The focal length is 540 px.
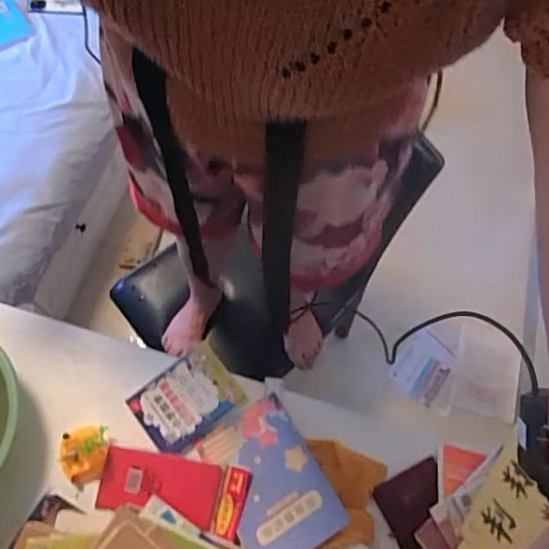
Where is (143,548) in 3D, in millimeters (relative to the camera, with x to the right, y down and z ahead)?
(-141, 293, 606)

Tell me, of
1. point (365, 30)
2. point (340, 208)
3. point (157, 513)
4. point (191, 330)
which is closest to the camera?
point (365, 30)

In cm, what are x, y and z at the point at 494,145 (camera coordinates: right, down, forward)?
(64.6, -37.9, 156.2)

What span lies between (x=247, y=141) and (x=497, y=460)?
58.4cm

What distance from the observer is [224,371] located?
2.709 feet

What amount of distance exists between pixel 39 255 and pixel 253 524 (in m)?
0.838

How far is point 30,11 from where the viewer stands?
140.9cm

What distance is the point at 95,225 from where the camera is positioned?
1539 millimetres

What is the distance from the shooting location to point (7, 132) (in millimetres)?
1306

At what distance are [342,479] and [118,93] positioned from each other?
23.15 inches

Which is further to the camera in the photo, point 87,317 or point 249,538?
point 87,317

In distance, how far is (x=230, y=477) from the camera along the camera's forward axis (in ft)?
2.521

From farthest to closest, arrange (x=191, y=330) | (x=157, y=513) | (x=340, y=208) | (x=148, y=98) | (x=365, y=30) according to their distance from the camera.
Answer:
(x=191, y=330)
(x=157, y=513)
(x=340, y=208)
(x=148, y=98)
(x=365, y=30)

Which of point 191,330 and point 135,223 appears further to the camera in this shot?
point 135,223

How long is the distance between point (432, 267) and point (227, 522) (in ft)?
3.335

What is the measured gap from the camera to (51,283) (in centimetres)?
143.6

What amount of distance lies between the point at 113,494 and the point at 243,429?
0.194m

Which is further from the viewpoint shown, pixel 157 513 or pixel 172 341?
pixel 172 341

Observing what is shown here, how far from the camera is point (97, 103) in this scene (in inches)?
54.41

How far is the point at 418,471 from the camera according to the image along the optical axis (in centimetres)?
79.3

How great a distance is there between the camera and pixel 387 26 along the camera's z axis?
230mm

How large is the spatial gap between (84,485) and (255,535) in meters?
0.245

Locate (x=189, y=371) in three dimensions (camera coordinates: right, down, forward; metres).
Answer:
(-0.127, 0.144, 0.825)
